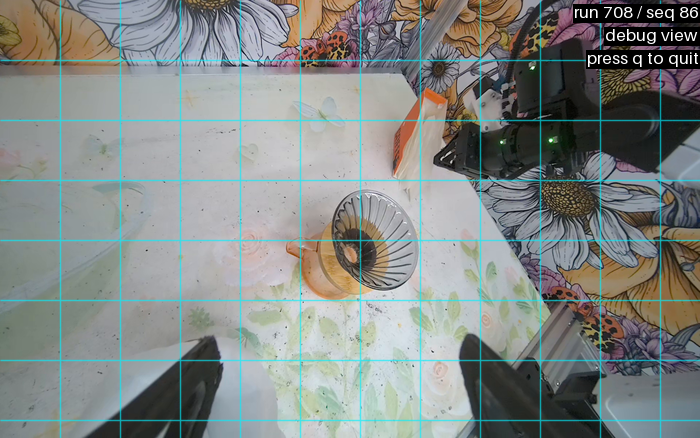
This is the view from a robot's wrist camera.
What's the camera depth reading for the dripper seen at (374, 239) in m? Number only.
0.332
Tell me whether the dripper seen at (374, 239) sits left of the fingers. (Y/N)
N.
